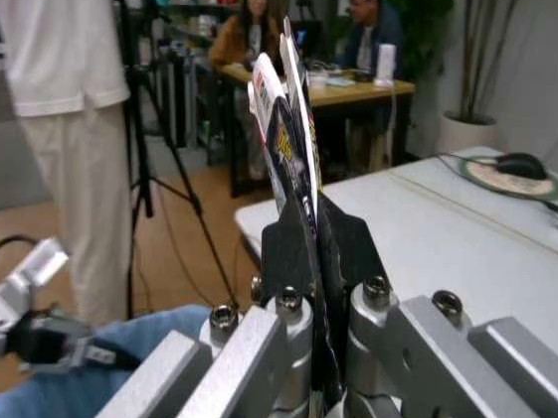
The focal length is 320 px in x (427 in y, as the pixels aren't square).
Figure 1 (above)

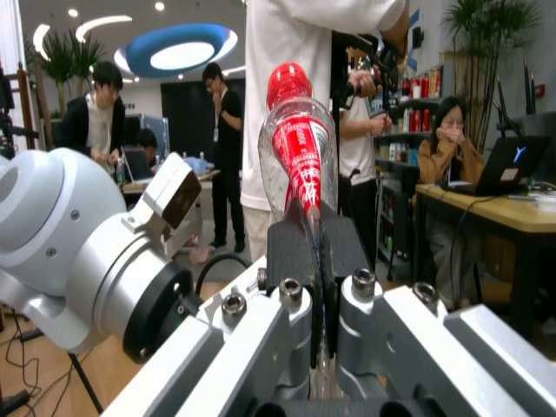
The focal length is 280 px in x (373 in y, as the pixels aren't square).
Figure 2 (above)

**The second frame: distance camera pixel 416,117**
approximately 2.59 metres

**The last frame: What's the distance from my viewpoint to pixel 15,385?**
approximately 1.58 metres

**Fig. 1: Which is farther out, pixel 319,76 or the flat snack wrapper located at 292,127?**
pixel 319,76

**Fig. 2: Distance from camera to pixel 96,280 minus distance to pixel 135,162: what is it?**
approximately -2.14 metres

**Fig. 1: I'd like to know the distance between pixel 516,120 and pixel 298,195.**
approximately 2.86 metres

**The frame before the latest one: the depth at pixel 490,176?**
approximately 0.78 metres

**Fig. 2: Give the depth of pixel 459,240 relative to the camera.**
approximately 1.81 metres

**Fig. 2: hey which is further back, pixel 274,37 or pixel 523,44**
pixel 523,44

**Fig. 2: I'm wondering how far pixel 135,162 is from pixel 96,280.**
approximately 2.41 metres

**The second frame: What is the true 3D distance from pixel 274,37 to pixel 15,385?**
approximately 2.00 metres

